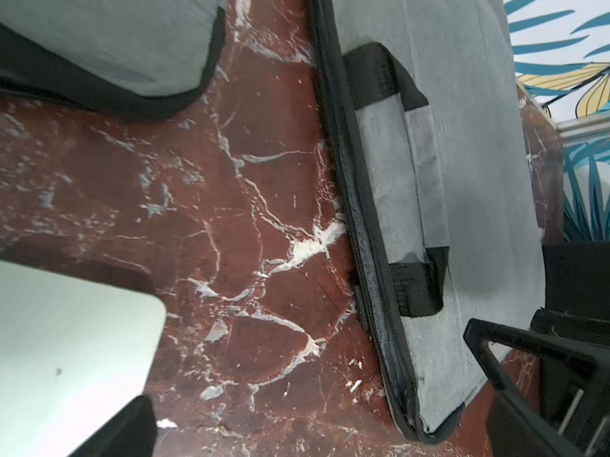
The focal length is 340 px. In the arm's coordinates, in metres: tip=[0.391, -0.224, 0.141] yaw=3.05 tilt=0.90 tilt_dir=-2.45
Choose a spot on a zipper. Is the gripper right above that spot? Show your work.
Zipper: at (367, 255)
Spot straight below the gripper: (174, 336)
Gap right in the image ~ 0.123 m
Gap up in the image ~ 0.041 m
Image right, in the arm's axes = (cos(yaw), sin(yaw)) = (cos(3.05), sin(3.05)) = (-0.996, 0.091)
Image up, in the arm's axes = (-sin(yaw), cos(yaw)) = (-0.091, -0.996)
Move = gap right * image right + gap up * image up = 0.123 * (-0.996, 0.091) + 0.041 * (-0.091, -0.996) = (-0.126, -0.030) m
Goal = tip + move = (0.391, -0.224) + (-0.126, -0.030) = (0.265, -0.254) m
Length of the move = sqrt((-0.126)**2 + (-0.030)**2) = 0.130 m
Lined up (within 0.02 m)? 0.130 >= 0.02, so no
